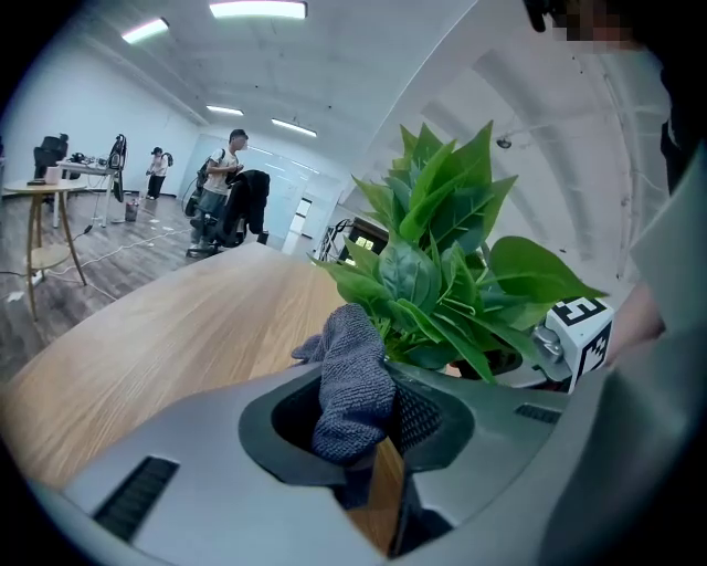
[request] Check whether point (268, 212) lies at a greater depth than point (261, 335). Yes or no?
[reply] yes
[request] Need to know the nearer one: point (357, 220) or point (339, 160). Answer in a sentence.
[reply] Point (357, 220) is closest.
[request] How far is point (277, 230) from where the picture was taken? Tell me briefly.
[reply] 4.36 metres from the camera.
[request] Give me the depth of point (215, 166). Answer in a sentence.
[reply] Its depth is about 1.24 metres.
